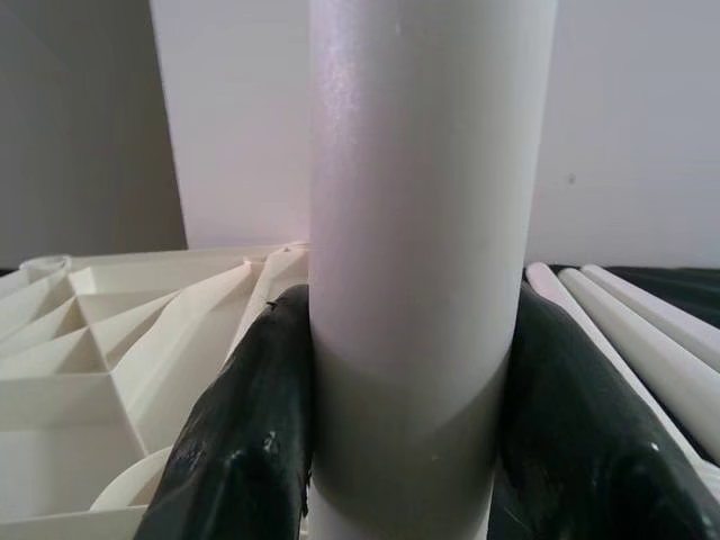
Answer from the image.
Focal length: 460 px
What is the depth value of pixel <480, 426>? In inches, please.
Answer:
2.7 inches
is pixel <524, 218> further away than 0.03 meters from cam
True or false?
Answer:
true
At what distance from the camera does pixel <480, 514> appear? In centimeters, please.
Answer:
7.8 centimeters
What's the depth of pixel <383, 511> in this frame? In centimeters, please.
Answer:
7.2 centimeters
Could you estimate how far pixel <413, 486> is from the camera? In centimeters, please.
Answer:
7.0 centimeters
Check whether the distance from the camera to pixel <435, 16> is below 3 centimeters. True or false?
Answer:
false
